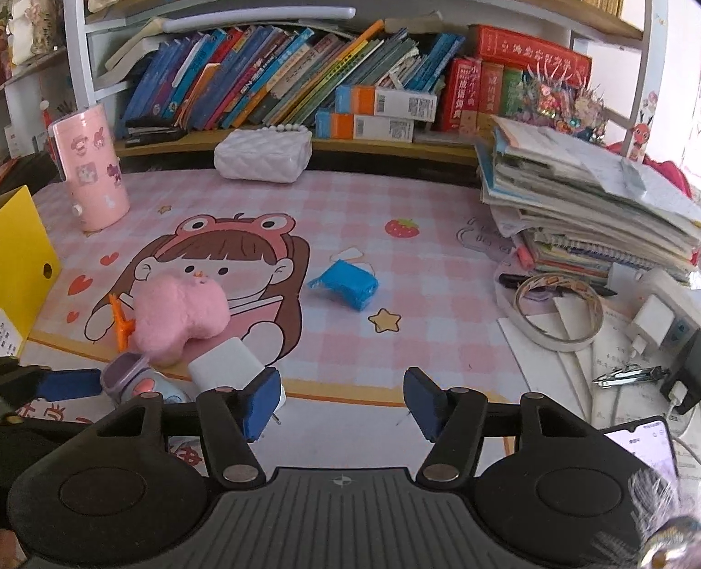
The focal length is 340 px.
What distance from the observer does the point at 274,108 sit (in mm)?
515

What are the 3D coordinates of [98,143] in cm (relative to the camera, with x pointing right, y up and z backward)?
(-30.6, 17.6, -30.6)

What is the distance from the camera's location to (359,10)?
1.445 ft

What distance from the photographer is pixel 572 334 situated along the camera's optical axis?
0.801ft

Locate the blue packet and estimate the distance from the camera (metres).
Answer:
[346, 287], 0.261 metres

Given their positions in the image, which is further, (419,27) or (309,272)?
(419,27)

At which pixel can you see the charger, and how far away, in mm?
[227,369], 194 mm

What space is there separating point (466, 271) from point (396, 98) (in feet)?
0.911

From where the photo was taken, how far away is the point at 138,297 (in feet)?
0.686

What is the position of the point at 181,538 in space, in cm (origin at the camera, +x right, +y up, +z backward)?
(-2.6, -3.9, -3.7)

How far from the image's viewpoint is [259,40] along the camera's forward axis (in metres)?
0.428

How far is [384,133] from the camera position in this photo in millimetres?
468

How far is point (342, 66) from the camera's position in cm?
45.1

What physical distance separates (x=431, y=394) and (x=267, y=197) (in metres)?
0.370

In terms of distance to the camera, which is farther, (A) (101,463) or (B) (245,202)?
(B) (245,202)

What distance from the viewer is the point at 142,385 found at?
16.3cm

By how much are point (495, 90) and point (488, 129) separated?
0.075 meters

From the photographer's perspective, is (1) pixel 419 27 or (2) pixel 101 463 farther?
(1) pixel 419 27

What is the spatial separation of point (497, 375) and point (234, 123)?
55.7cm
